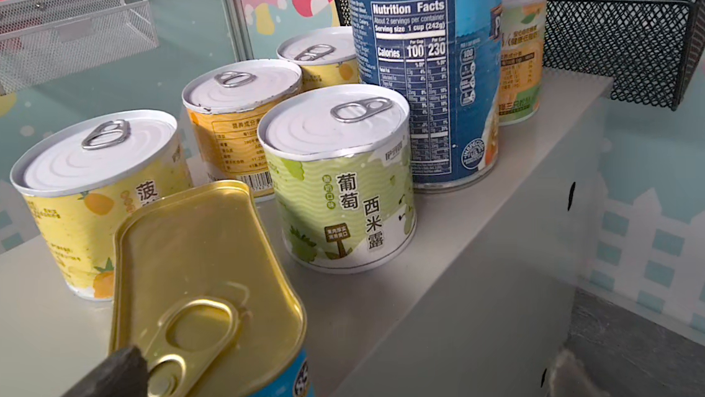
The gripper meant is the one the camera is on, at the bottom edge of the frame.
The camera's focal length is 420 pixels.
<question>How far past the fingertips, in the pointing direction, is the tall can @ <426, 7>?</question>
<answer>5.5 in.</answer>
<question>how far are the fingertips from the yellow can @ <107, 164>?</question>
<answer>6.1 in.</answer>
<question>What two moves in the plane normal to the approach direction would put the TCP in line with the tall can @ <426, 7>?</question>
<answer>Right 1.6 in, up 2.0 in.</answer>
